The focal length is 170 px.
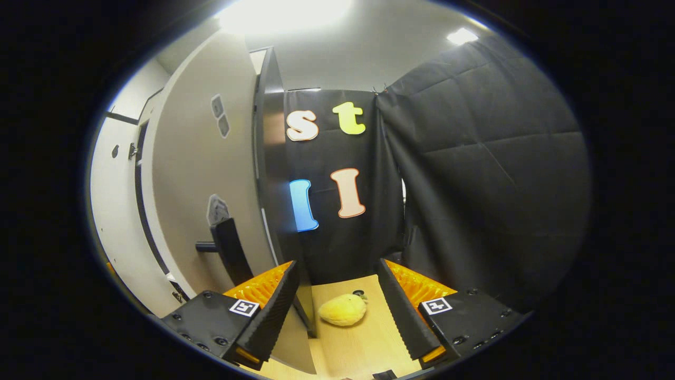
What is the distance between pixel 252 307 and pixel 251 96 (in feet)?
1.20

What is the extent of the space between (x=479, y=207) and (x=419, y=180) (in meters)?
0.36

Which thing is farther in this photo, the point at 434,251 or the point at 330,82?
the point at 330,82

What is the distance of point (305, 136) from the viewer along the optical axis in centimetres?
89.3

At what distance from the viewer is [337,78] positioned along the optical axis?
3.271 ft

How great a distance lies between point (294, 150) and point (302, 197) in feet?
0.97

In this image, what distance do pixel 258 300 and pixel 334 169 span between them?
897 millimetres

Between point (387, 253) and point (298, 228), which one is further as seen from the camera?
point (387, 253)

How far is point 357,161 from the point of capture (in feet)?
3.22

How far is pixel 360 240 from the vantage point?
97.2 centimetres

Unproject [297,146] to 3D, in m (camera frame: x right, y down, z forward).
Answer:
(-0.224, -0.294, 0.882)

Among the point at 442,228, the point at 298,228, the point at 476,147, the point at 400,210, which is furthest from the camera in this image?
the point at 400,210

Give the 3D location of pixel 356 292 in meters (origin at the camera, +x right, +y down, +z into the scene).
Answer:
(0.091, 0.543, 0.688)

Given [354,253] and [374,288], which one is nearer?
[374,288]

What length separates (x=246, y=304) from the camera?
0.201ft

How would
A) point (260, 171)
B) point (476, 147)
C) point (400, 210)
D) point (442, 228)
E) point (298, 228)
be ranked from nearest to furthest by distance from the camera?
1. point (260, 171)
2. point (476, 147)
3. point (442, 228)
4. point (298, 228)
5. point (400, 210)

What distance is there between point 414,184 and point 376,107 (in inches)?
26.98

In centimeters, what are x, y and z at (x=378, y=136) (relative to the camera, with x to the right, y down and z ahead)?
(26.3, -41.6, 101.0)

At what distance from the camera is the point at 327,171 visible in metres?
0.93

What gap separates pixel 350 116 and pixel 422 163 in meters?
0.57

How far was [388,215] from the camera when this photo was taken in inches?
37.88

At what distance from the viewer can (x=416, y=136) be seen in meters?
0.72

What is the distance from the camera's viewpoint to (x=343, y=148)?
96.0cm
